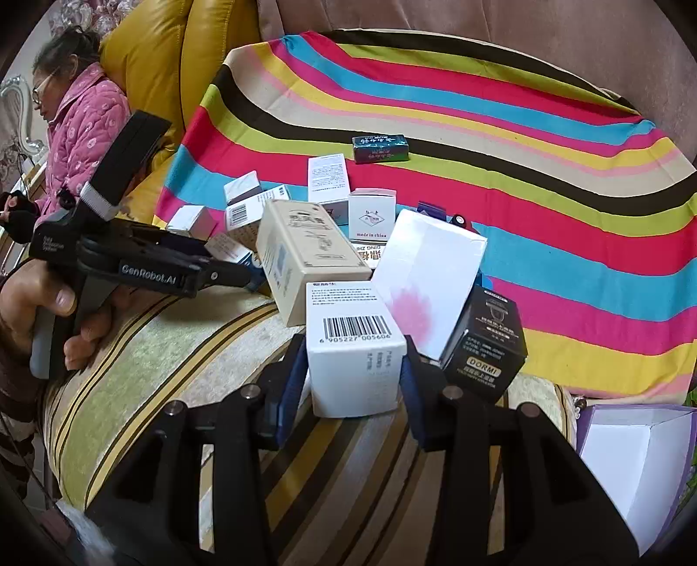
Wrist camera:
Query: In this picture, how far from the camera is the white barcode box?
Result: roughly 3.8 inches
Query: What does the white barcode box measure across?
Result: roughly 1.5 inches
